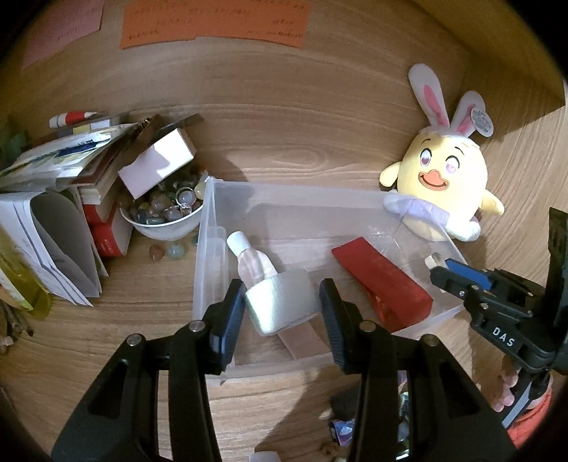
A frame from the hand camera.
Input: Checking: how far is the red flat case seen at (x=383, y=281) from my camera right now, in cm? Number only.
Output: 21
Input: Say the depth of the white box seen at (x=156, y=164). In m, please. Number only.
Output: 0.17
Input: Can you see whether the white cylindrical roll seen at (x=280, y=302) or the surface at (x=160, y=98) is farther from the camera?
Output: surface at (x=160, y=98)
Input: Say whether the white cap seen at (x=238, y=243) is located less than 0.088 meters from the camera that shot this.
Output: no
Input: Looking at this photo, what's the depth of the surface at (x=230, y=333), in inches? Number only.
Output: 3
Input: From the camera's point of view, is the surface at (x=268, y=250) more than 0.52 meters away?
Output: no
